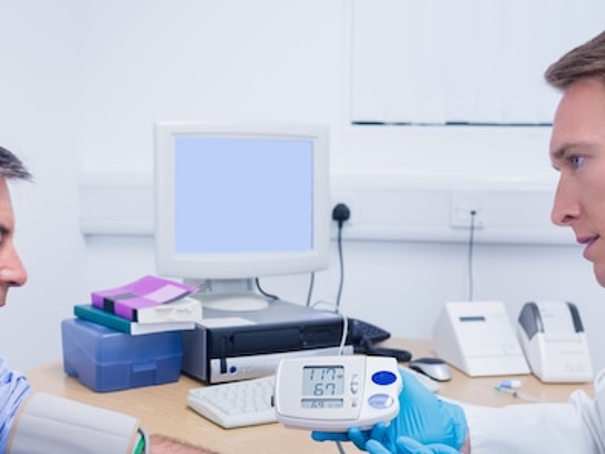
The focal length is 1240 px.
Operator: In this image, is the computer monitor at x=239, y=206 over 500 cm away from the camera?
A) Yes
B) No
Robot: B)
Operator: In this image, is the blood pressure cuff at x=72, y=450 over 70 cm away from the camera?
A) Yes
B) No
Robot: A)
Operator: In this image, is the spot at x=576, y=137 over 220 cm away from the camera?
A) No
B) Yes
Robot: A)
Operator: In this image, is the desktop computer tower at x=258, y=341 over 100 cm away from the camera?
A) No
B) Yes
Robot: B)
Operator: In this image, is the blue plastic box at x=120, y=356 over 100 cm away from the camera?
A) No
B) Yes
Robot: B)
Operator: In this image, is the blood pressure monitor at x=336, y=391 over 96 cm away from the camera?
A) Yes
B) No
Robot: A)
